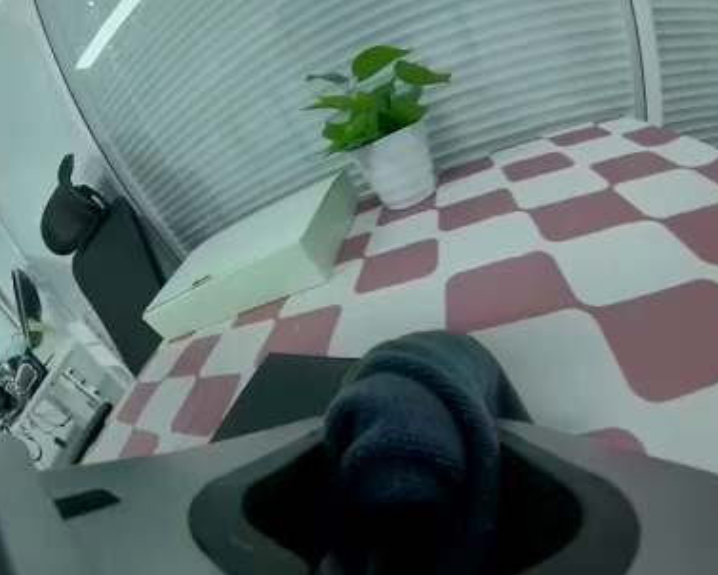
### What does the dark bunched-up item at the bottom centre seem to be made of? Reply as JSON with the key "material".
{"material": "fabric"}

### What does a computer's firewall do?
It monitors network traffic and blocks connections that its rules don't allow.

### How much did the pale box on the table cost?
The photo doesn't show what the box cost, so I can't tell.

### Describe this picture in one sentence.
A gripper is at a bunched dark cloth over a red and white checkered tabletop, with a leafy potted plant and a pale box near a window with blinds.

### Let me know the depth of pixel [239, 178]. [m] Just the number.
0.566

